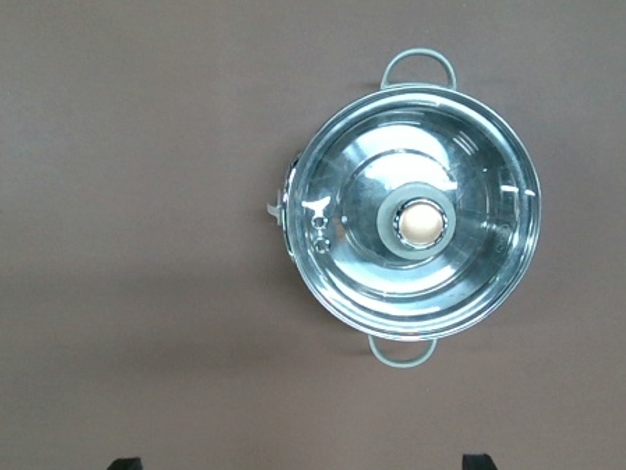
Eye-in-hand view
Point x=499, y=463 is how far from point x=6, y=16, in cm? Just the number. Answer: 80
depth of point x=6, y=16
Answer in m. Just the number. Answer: 0.64
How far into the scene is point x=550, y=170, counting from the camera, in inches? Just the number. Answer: 25
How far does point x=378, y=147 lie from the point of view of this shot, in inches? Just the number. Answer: 23
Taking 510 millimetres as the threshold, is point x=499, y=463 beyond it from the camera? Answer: Yes
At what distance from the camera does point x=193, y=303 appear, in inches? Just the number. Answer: 26
